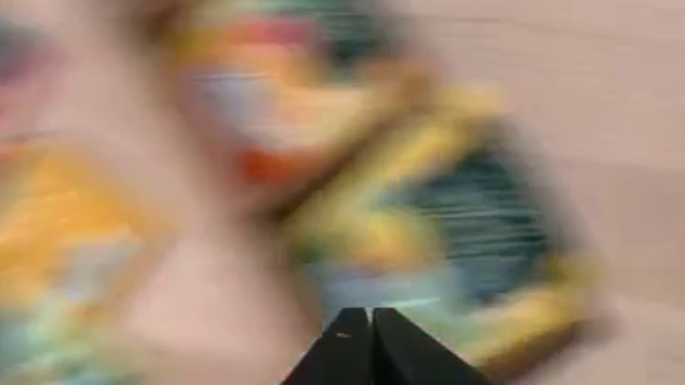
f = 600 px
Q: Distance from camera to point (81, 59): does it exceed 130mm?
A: yes
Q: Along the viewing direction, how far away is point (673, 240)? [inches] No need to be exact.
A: 8in or so.
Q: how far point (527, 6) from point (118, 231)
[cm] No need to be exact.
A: ~18cm
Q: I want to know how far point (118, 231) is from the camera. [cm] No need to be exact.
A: Somewhere near 23cm.
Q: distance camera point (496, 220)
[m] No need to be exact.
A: Roughly 0.22m from the viewpoint.
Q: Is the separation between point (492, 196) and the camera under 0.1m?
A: no
